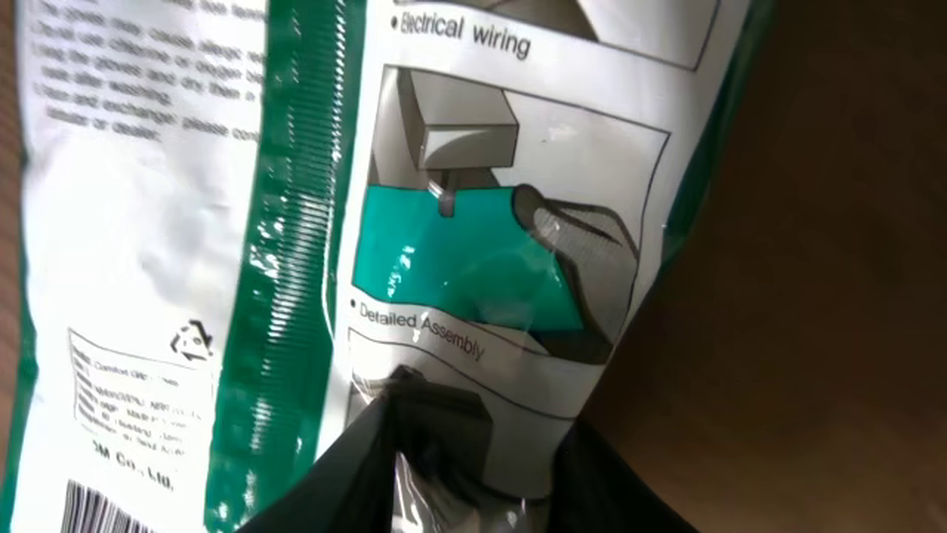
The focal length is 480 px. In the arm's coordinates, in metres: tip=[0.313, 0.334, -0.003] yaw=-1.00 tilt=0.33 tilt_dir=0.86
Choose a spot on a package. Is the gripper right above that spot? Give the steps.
Package: at (363, 191)
Where the gripper would land: (468, 441)
Offset right in the picture ~ -0.021 m
Offset up in the picture ~ 0.048 m
Picture right, in the arm's axes = (cos(yaw), sin(yaw)) = (cos(-1.00), sin(-1.00)) = (0.540, -0.841)
Picture up, in the arm's axes = (-sin(yaw), cos(yaw)) = (0.841, 0.540)
Move = offset right * picture right + offset up * picture up = -0.021 * (0.540, -0.841) + 0.048 * (0.841, 0.540) = (0.029, 0.044) m
Target = tip + move = (0.313, 0.334) + (0.029, 0.044) = (0.342, 0.378) m
Length of the move = sqrt(0.029**2 + 0.044**2) = 0.053 m
Lined up (within 0.02 m)? 0.053 >= 0.02, so no
